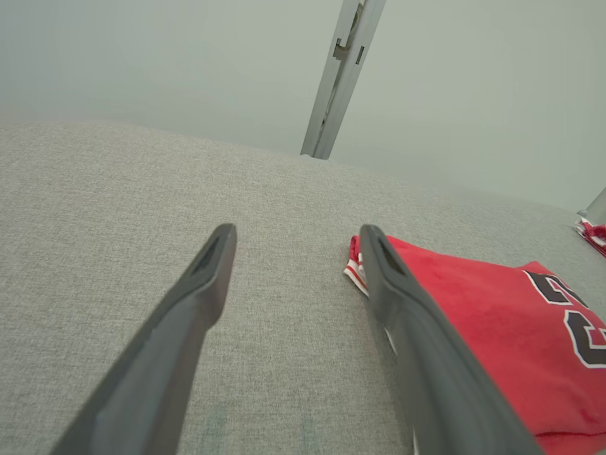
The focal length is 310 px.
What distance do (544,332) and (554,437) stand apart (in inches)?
2.56

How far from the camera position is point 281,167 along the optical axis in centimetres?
38.8

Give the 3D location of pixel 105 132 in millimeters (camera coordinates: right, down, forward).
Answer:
(-240, -117, 354)

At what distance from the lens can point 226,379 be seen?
0.573 feet

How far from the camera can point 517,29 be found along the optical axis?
25.48 inches

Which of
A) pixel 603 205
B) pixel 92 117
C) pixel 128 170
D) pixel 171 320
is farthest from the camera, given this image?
pixel 603 205

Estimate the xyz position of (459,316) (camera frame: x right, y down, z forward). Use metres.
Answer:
(0.106, 0.059, 0.210)

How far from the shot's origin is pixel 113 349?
16.9 centimetres

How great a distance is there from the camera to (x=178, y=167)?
32.1 centimetres

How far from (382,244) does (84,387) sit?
0.167m

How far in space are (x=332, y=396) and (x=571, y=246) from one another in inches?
17.71

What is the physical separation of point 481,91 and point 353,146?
328 millimetres

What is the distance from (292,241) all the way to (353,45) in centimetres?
53.3

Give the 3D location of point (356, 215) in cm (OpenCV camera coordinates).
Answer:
(6.0, -1.4, 33.3)

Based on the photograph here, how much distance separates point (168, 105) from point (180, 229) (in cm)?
49.8

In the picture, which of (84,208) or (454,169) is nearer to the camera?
(84,208)

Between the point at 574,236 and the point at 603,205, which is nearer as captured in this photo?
the point at 574,236

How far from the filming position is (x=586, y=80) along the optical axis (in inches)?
29.51

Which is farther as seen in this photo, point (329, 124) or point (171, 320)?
point (329, 124)

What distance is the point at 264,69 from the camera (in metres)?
0.618

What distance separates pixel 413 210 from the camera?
379 mm

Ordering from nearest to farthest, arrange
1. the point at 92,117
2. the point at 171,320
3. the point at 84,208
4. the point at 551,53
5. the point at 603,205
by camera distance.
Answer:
the point at 171,320 → the point at 84,208 → the point at 92,117 → the point at 551,53 → the point at 603,205

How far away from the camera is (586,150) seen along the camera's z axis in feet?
2.920
